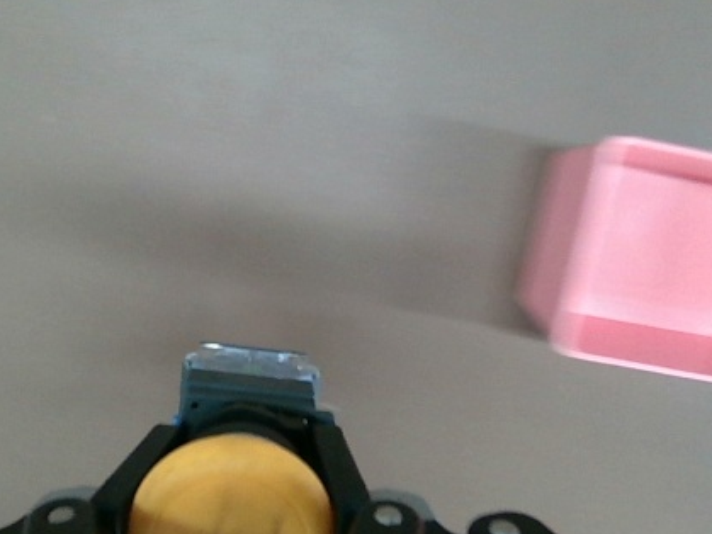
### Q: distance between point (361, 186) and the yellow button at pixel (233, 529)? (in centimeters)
26.6 cm

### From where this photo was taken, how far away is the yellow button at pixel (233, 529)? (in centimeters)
12.4 cm

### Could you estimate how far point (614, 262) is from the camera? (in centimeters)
40.4 cm

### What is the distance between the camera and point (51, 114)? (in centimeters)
33.8 cm

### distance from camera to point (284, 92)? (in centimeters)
35.4 cm

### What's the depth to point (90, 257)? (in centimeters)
35.7 cm

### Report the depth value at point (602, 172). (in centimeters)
32.5 cm

